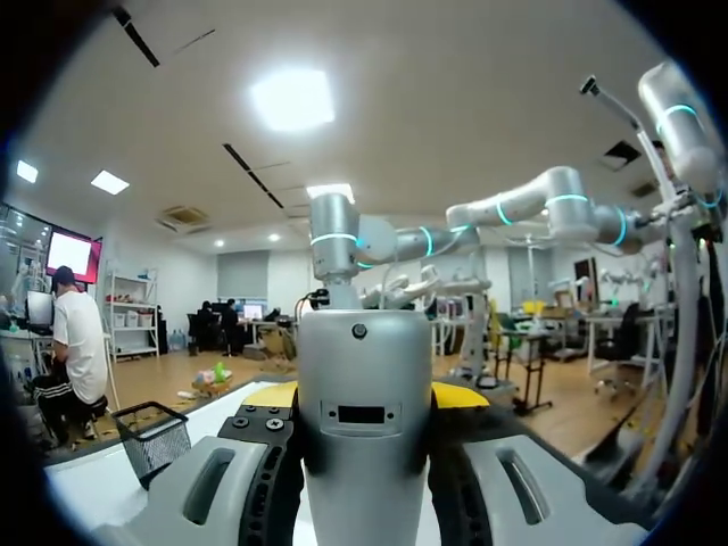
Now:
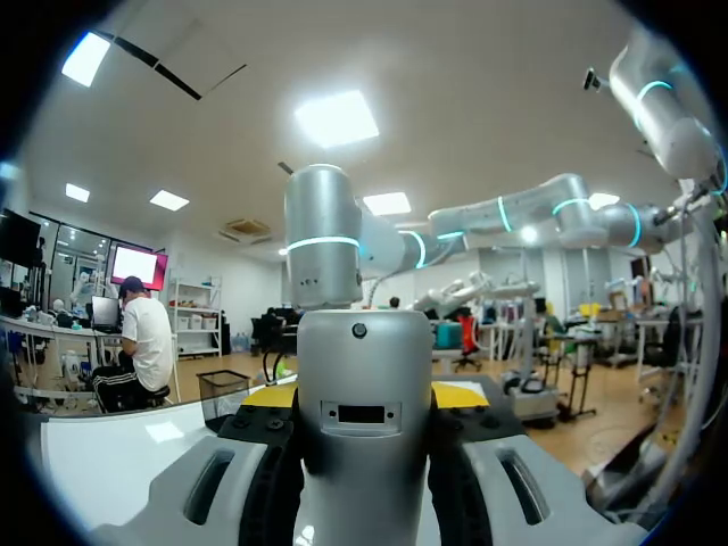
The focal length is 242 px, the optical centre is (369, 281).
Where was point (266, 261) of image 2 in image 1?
[202, 252]
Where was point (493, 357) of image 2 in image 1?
[435, 353]
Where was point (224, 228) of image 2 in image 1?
[162, 215]
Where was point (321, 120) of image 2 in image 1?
[276, 98]
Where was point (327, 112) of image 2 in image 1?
[284, 90]
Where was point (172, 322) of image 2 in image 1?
[107, 320]
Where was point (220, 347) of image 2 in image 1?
[157, 346]
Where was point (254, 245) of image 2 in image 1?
[190, 234]
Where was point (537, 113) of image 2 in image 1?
[502, 114]
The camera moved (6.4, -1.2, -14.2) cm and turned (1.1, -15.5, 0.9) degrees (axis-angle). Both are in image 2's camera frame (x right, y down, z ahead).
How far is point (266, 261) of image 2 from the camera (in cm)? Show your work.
In image 1: (202, 252)
Lens distortion: too large to triangulate
Depth ≈ 595.1 cm
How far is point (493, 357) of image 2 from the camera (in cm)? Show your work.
In image 1: (435, 353)
Lens distortion: too large to triangulate
Depth ≈ 422.9 cm
